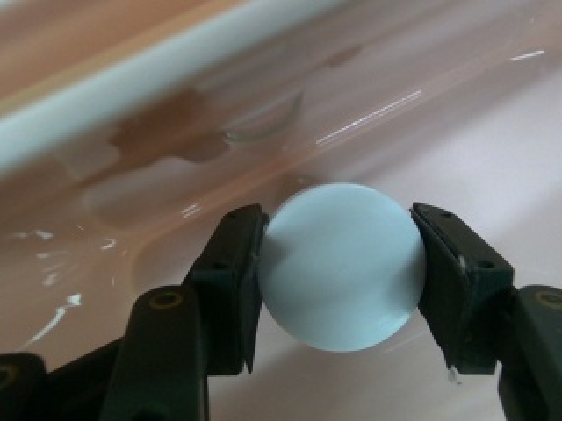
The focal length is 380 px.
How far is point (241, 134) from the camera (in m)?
0.146
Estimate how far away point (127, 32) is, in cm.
14.0
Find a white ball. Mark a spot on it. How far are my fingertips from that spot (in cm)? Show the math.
Where the fingertips would meet: at (333, 236), depth ~ 11.4 cm
White ball: at (343, 246), depth ~ 8.7 cm
Forward = object depth - fingertip depth = 8.7 - 11.4 = -2.7 cm
Right of the fingertips ~ 0.0 cm
Down from the fingertips ~ 0.1 cm
Distance = sqrt(forward**2 + right**2 + down**2) = sqrt((-2.7)**2 + 0.0**2 + 0.1**2) = 2.7 cm
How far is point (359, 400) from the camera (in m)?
0.160
